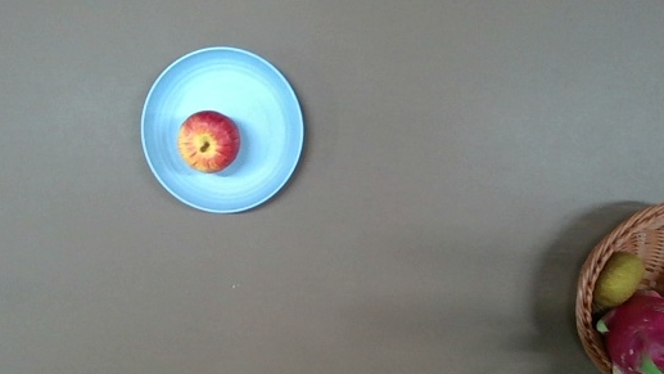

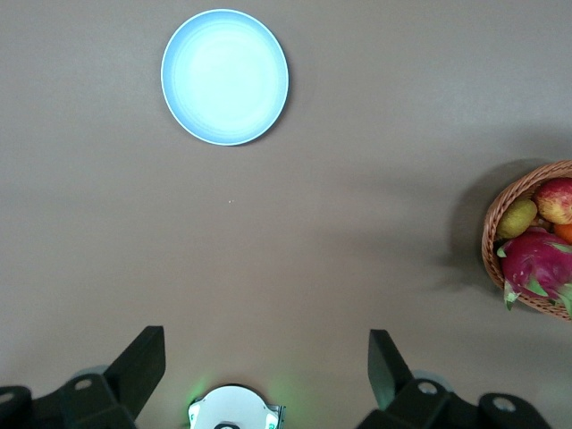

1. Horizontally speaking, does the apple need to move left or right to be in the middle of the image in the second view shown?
left
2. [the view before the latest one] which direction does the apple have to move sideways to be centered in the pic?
right
